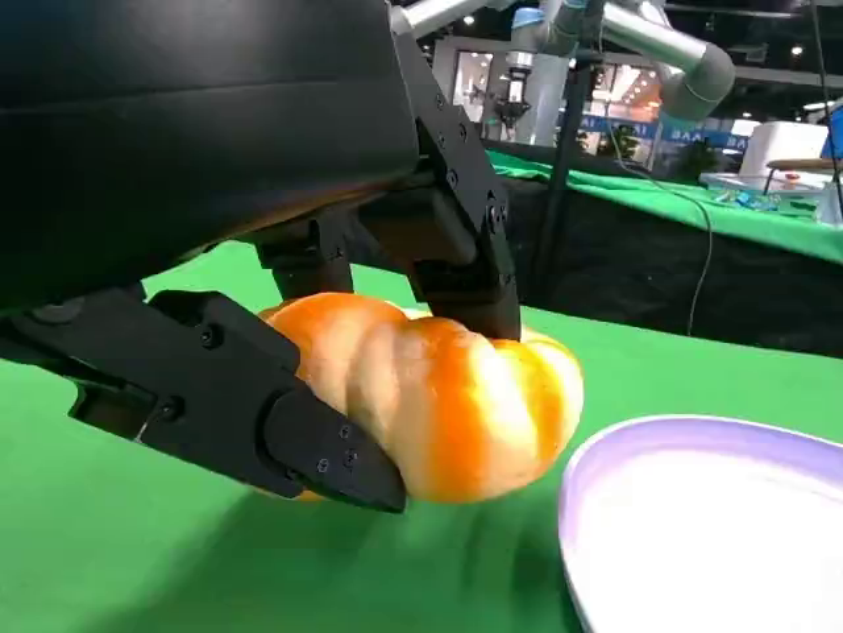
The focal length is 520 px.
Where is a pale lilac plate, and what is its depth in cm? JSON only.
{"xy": [701, 524], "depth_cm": 19.7}
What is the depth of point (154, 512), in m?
0.173
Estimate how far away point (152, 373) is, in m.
0.077
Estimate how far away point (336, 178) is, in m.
0.078
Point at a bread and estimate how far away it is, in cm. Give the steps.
Pixel: (472, 414)
Edge pixels: (400, 470), (431, 316)
Span in pixels = √((431 − 400)² + (470 − 316)²) = 157 px
Real span ≈ 4.0 cm
Distance = focal length × real span / span in pixels = 520 × 4.0 / 157 = 13.2 cm
